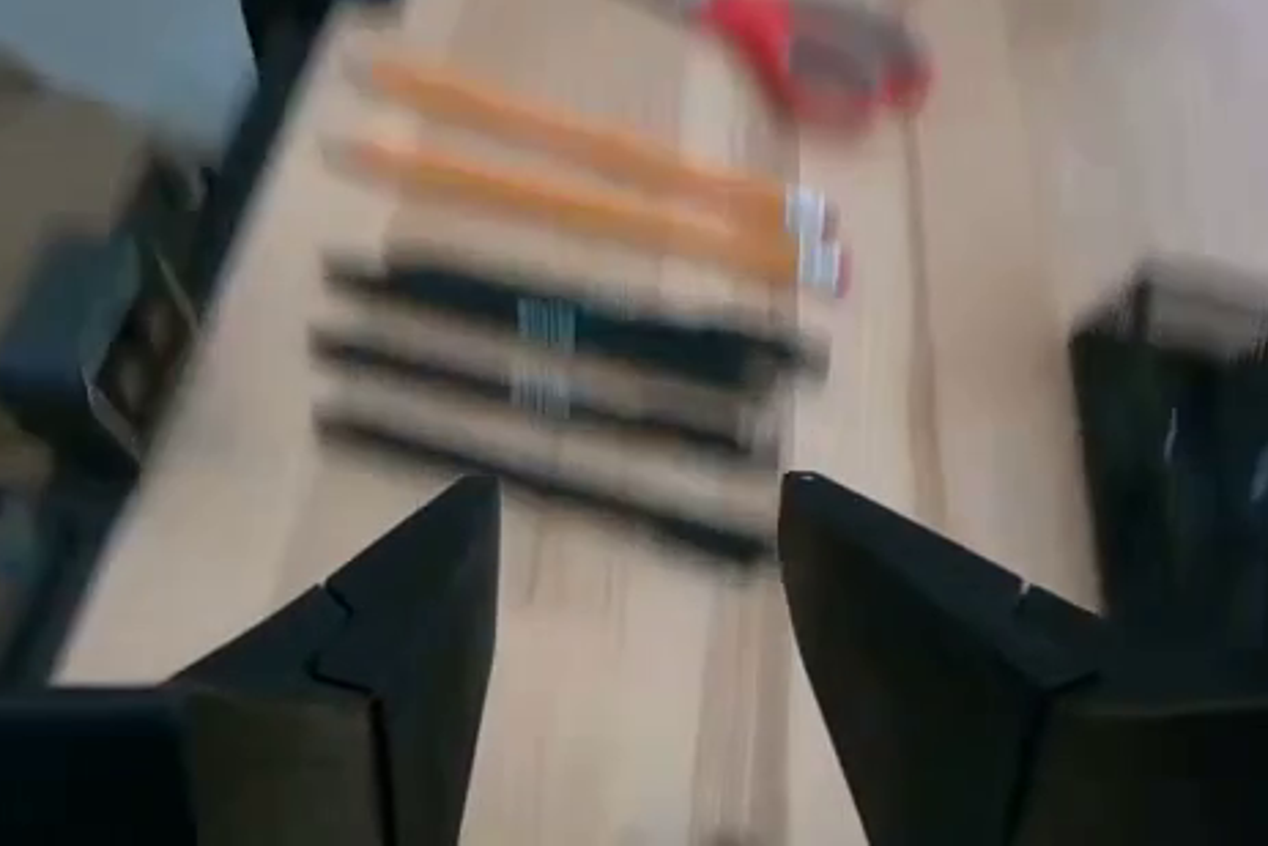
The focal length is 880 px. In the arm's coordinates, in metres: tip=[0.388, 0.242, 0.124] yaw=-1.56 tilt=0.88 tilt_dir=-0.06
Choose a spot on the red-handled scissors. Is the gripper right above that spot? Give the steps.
Red-handled scissors: at (831, 53)
Spot straight below the gripper: (552, 689)
Gap right in the image ≈ 0.110 m
Gap up in the image ≈ 0.239 m
Image right, in the arm's axes = (cos(yaw), sin(yaw)) = (cos(-1.56), sin(-1.56)) = (0.011, -1.000)
Image up, in the arm's axes = (-sin(yaw), cos(yaw)) = (1.000, 0.011)
Move = gap right × image right + gap up × image up = 0.110 × (0.011, -1.000) + 0.239 × (1.000, 0.011) = (0.240, -0.107) m
Target = tip + move = (0.388, 0.242) + (0.240, -0.107) = (0.628, 0.135) m
Length of the move = √(0.240² + (-0.107)²) = 0.263 m
Lined up (within 0.02 m)? 0.263 ≥ 0.02, so no
